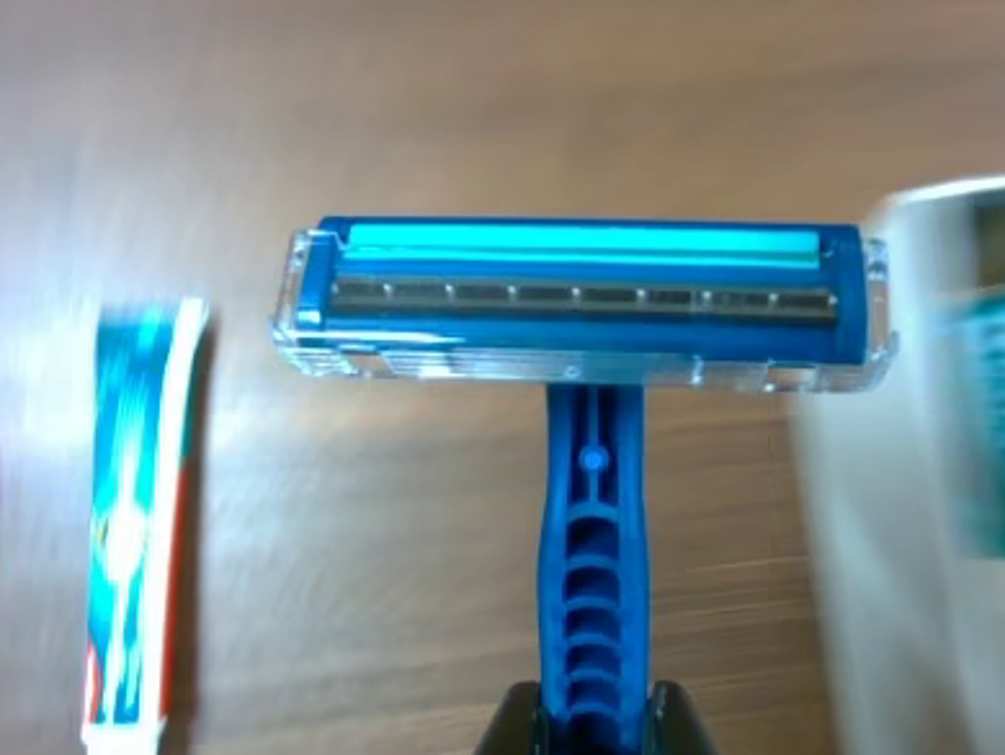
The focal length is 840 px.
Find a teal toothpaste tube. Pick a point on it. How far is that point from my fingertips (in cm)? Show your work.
Where the fingertips would meet: at (596, 723), depth: about 9.5 cm
Teal toothpaste tube: at (153, 333), depth: about 26.0 cm
Forward = object depth - fingertip depth = 26.0 - 9.5 = 16.5 cm
Right of the fingertips: about -14.0 cm
Down from the fingertips: about -6.3 cm
Total distance = sqrt(forward^2 + right^2 + down^2) = sqrt(16.5^2 + (-14.0)^2 + (-6.3)^2) = 22.5 cm
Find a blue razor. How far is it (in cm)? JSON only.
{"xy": [599, 307], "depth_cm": 7.2}
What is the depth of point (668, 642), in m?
0.262
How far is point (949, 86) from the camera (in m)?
0.285
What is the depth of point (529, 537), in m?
0.263
